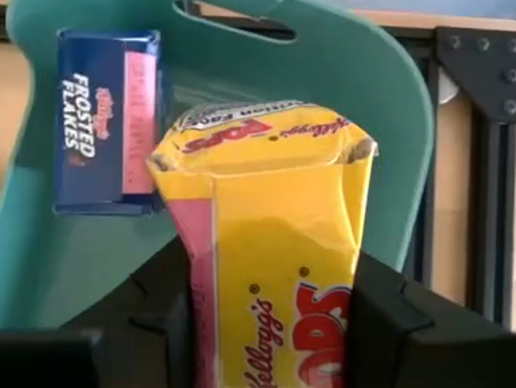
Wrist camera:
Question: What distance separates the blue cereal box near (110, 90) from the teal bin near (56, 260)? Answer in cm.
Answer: Around 14.0 centimeters, point to point.

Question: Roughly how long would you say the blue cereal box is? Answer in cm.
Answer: Approximately 7.1 centimeters.

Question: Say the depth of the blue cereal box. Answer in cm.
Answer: 16.9 centimeters from the camera.

